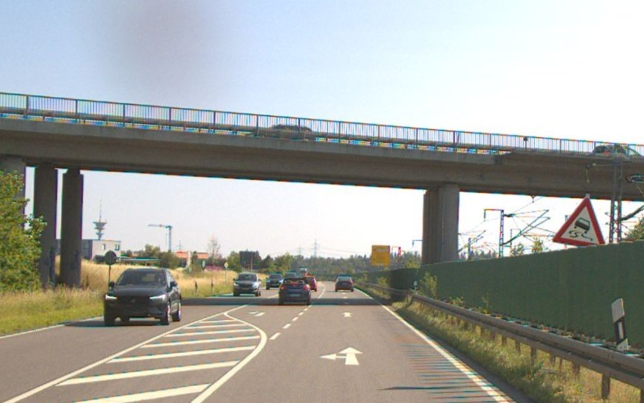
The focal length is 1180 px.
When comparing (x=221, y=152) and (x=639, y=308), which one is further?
(x=221, y=152)

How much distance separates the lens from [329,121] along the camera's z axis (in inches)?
2506

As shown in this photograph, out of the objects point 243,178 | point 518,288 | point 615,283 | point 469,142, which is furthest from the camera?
point 243,178

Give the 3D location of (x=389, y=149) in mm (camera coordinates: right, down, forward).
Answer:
(3674, -2703, 64795)

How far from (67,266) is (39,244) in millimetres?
17876

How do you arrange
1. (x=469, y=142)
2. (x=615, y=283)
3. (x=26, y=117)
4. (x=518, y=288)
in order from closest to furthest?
(x=615, y=283) < (x=518, y=288) < (x=26, y=117) < (x=469, y=142)

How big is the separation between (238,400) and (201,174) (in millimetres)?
60619

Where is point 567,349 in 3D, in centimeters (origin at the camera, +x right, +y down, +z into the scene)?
(342, 195, 1627)

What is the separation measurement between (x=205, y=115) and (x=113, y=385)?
4521cm

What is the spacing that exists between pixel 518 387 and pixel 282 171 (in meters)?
48.5

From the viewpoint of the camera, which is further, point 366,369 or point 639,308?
point 366,369

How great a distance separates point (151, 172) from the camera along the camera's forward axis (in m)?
73.4

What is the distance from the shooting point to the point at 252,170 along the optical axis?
213 ft

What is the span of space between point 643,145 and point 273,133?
76.5ft

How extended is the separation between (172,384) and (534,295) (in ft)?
24.5

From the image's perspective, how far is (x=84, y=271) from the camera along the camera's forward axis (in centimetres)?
7730

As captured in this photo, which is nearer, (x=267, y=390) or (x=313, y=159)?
(x=267, y=390)

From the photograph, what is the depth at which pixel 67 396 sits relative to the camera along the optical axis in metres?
14.6

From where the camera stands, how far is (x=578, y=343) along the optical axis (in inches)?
600

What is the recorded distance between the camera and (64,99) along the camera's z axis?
190 feet

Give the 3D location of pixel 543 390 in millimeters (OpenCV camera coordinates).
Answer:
(2865, 2325, 15076)

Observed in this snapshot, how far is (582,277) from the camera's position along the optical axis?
16.9 m

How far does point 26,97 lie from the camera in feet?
187
